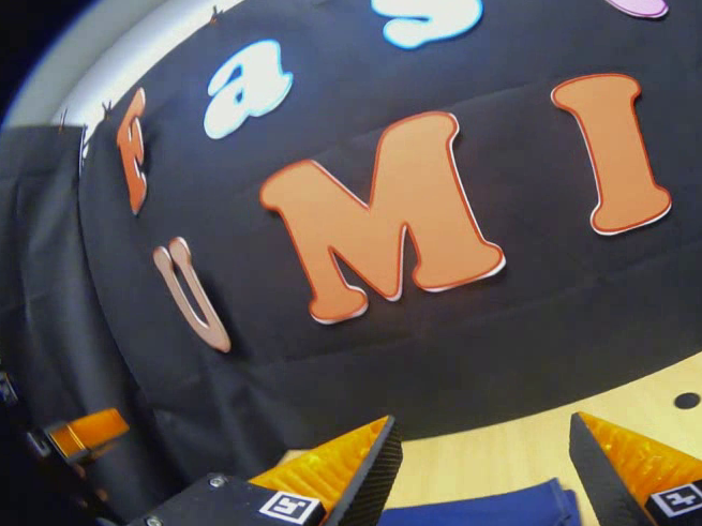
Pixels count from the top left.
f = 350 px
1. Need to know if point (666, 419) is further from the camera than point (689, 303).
no
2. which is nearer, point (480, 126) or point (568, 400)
point (480, 126)
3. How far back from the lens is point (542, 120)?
about 442 mm
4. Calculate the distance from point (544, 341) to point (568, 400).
about 190 mm
